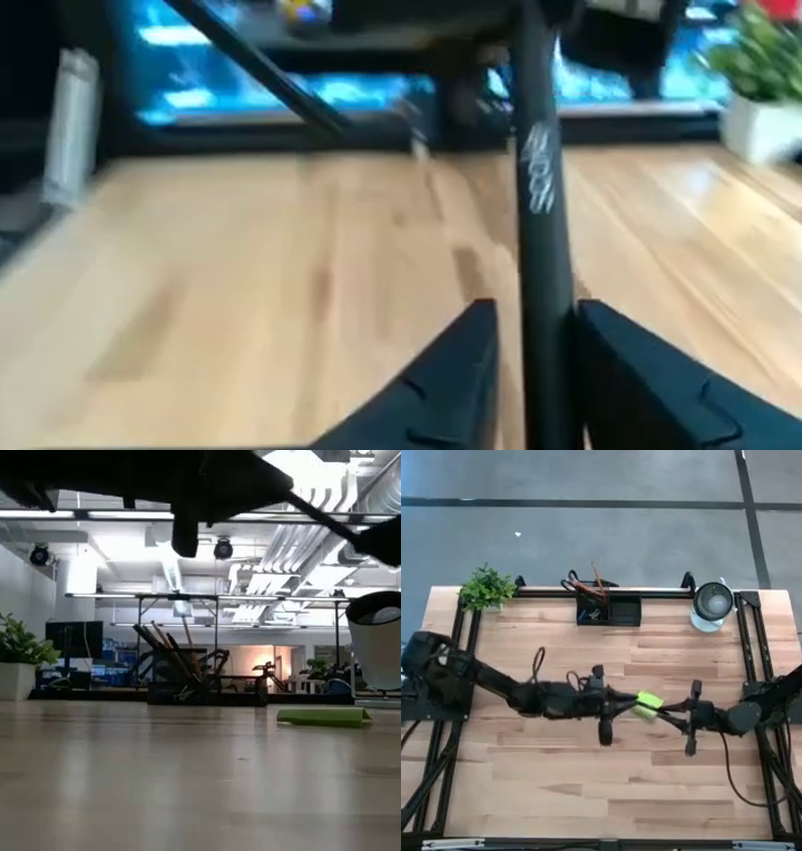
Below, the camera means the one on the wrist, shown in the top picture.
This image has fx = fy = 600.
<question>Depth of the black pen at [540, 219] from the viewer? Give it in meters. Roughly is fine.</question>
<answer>0.11 meters</answer>
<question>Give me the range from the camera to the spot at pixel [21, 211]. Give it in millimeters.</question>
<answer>548 millimeters</answer>
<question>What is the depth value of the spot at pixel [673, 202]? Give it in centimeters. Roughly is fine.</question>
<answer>54 centimeters</answer>
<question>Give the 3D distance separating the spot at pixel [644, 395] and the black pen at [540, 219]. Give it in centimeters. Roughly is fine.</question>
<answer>5 centimeters</answer>
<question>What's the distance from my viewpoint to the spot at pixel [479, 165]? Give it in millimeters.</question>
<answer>632 millimeters</answer>
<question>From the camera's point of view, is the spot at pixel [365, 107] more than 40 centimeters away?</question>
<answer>Yep</answer>
